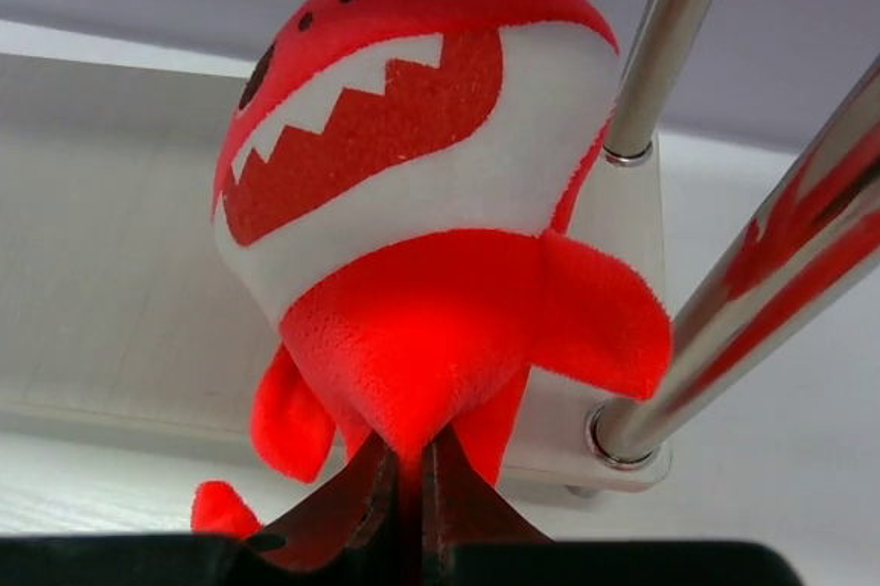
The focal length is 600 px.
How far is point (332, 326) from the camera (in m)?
0.138
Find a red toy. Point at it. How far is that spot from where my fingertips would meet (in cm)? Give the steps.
Where the fingertips would meet: at (415, 430), depth ≈ 14.9 cm
Red toy: at (414, 136), depth ≈ 13.6 cm
Forward = object depth - fingertip depth = 13.6 - 14.9 = -1.3 cm
Right of the fingertips ≈ 0.0 cm
Down from the fingertips ≈ -6.8 cm
Distance = √(forward² + right² + down²) = √((-1.3)² + 0.0² + (-6.8)²) = 6.9 cm
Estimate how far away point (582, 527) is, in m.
0.289
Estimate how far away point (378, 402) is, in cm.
12.7
